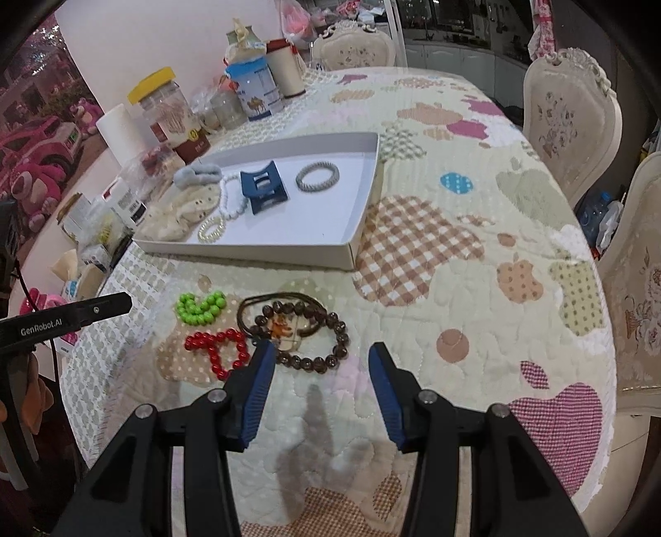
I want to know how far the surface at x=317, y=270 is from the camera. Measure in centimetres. 23.0 cm
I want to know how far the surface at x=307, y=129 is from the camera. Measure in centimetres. 41.5 cm
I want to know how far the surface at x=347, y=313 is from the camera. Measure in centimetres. 20.0 cm
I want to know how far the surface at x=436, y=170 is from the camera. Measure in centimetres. 26.9 cm
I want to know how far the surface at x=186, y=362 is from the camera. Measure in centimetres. 21.2 cm
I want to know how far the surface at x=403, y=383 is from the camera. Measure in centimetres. 8.6 cm
